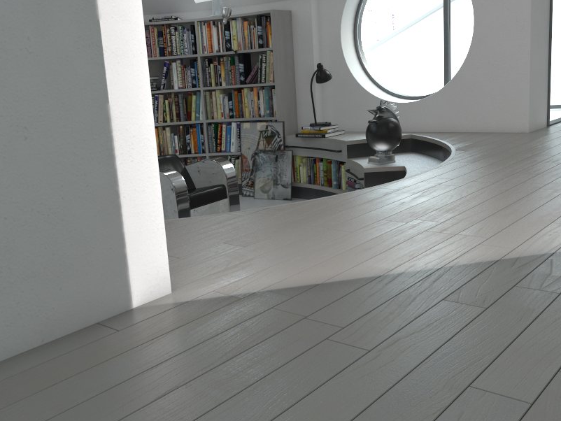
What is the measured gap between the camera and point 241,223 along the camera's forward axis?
2935 millimetres

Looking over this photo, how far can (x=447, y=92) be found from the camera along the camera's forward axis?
20.0 feet

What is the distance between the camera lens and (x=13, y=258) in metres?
1.59

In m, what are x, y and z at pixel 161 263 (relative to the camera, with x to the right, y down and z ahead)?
(-0.38, 0.17, 1.99)

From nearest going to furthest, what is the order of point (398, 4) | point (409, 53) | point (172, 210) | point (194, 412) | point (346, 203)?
point (194, 412)
point (346, 203)
point (172, 210)
point (409, 53)
point (398, 4)

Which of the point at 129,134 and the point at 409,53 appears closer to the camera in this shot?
the point at 129,134

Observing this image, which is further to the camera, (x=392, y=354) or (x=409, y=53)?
(x=409, y=53)

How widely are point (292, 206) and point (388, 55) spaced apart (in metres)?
24.2

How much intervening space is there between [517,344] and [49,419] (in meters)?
1.09

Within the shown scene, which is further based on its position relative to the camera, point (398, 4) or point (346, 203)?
point (398, 4)

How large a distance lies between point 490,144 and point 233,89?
3.14 metres

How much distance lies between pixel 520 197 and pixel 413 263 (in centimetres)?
120

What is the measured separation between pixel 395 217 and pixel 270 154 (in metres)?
4.16

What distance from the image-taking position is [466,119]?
605cm

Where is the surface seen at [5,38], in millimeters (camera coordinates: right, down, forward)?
(-690, -432, 1522)

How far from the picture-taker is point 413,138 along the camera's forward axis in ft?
20.2

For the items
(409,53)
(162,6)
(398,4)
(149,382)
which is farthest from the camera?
(398,4)

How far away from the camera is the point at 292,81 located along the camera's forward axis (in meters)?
7.01

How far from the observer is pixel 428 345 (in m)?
1.55

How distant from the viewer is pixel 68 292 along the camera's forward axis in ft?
5.67

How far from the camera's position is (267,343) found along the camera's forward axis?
1.61 meters

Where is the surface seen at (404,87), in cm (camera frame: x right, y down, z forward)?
(517, -512, 2607)

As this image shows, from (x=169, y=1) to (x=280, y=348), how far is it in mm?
6329
